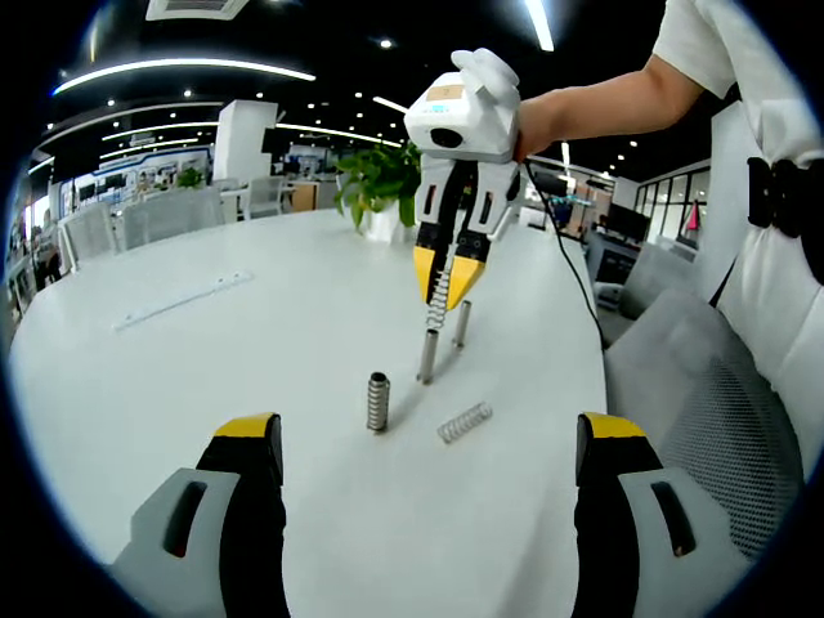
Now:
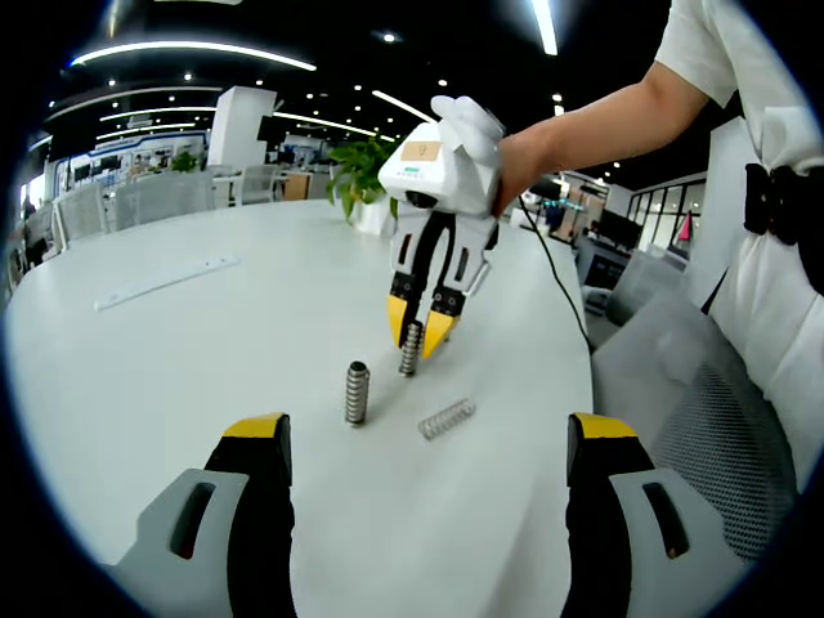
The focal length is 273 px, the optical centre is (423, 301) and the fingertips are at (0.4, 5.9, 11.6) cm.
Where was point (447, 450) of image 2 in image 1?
[465, 453]
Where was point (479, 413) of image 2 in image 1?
[496, 416]
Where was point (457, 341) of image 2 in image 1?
[473, 347]
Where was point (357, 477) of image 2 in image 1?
[379, 482]
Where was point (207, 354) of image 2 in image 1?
[227, 371]
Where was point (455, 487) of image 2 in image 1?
[473, 488]
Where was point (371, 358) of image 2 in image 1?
[391, 370]
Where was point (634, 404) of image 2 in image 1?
[646, 400]
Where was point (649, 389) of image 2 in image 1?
[661, 385]
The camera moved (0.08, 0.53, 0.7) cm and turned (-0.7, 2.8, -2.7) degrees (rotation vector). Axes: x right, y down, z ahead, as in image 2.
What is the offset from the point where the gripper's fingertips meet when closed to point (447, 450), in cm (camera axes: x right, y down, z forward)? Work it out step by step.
In image 1: (465, 453)
Lens distortion: too large to triangulate
Depth by eye ~ 18.7 cm
Right of the camera ~ 1.9 cm
Down from the camera ~ 11.4 cm
From the fingertips = (right, down, depth) - fingertips = (1.9, 11.4, 18.7) - (0.4, 5.9, 11.6) = (1.5, 5.5, 7.1) cm
Would the fingertips close on that exact spot? no
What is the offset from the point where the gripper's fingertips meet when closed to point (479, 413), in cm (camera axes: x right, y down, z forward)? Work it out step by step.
In image 1: (496, 416)
Lens distortion: small
Corrected for the turn = (496, 416) rotated by (0.7, -2.8, 2.7) degrees = (476, 414)
Shift in x = 476 - 479 = -3 px, too small to triangulate
Depth by eye ~ 22.8 cm
Right of the camera ~ 5.0 cm
Down from the camera ~ 10.1 cm
From the fingertips = (right, down, depth) - fingertips = (5.0, 10.1, 22.8) - (0.4, 5.9, 11.6) = (4.6, 4.2, 11.2) cm
Would the fingertips close on that exact spot? no
